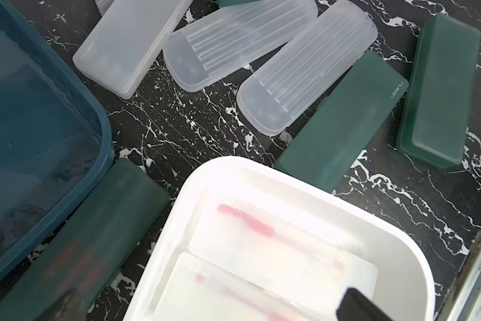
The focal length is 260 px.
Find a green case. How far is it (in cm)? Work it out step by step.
Pixel: (327, 147)
Endpoints: (319, 106), (367, 143)
Span in the image = sqrt((367 - 319)^2 + (143 - 106)^2) = 61 px
Actual span: about 7.0 cm
Distance = focal length * actual span / span in the image = 260 * 7.0 / 61 = 29.8 cm
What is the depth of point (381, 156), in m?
0.341
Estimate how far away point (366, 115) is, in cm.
32.4
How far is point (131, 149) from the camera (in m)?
0.315
